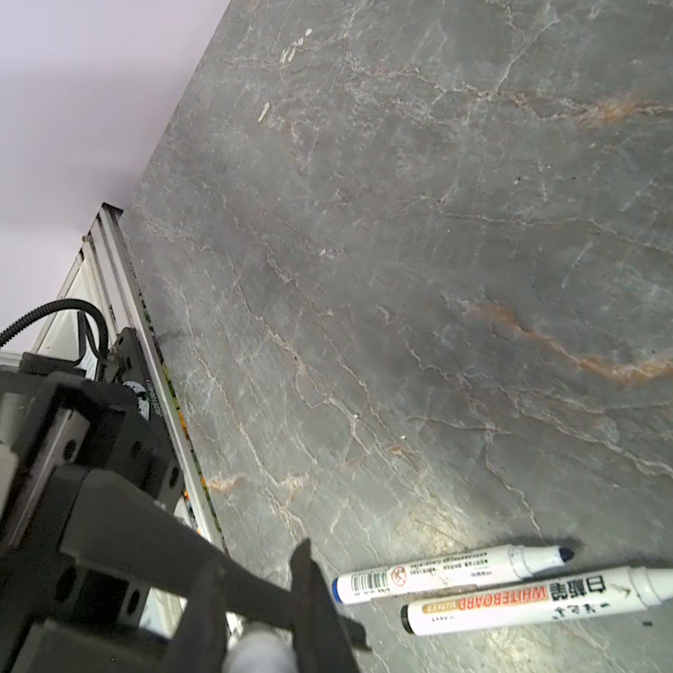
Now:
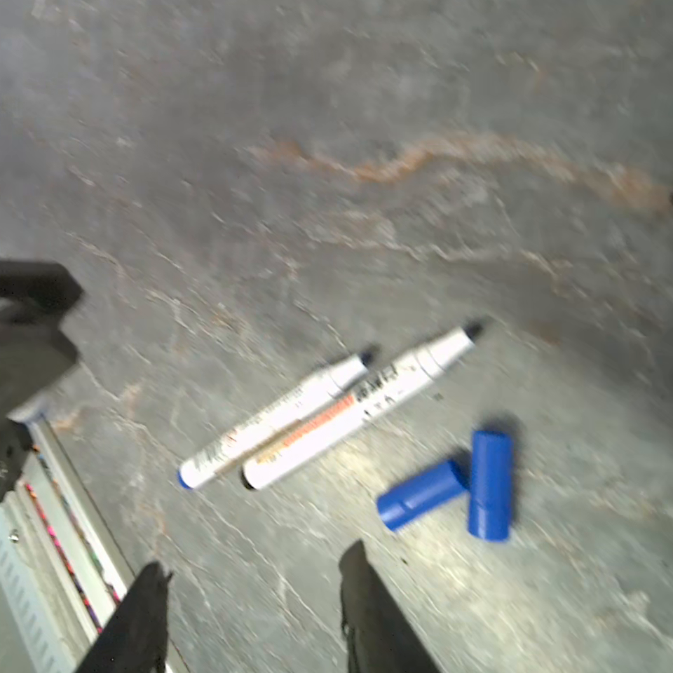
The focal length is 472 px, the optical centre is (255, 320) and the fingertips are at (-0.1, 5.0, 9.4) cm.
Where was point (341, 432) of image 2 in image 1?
[525, 618]
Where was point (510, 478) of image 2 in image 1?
out of view
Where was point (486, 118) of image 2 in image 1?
out of view
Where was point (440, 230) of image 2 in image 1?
out of view
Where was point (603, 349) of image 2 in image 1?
out of view
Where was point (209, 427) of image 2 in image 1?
[370, 549]
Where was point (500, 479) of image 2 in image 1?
out of view
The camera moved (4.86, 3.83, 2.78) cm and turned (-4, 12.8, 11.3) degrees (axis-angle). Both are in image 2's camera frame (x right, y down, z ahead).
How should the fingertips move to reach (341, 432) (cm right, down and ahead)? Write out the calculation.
Match in image 1: (525, 618)
Lens distortion: small
Without the rotation = (525, 618) rotated by (4, -12.8, -11.3) degrees = (434, 507)
Disparity in x = 434 - 341 = 93 px
Pixels from centre = 434 - 255 = 179 px
Depth = (focal length * move right - pixels from centre * move ahead) / disparity = (472 * 4.86 - 179 * 2.78) / 93 = (2293.92 - 497.62) / 93 = 1796.3 / 93 = 19.3 cm
Right of the camera ≈ 3.5 cm
Down from the camera ≈ 4.3 cm
Offset = (right, down, depth) - fingertips = (3.5, 4.3, 19.3) - (-0.1, 5.0, 9.4) = (3.6, -0.7, 9.9) cm
Would closing now pinch that exact spot? no
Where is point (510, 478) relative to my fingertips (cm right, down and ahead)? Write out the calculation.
Match in image 1: out of view, so can't triangulate
Estimated depth ≈ 16.4 cm
Right of the camera ≈ 8.9 cm
Down from the camera ≈ 5.2 cm
Offset = (right, down, depth) - fingertips = (8.9, 5.2, 16.4) - (-0.1, 5.0, 9.4) = (9.0, 0.2, 7.0) cm
Would closing now pinch that exact spot? no
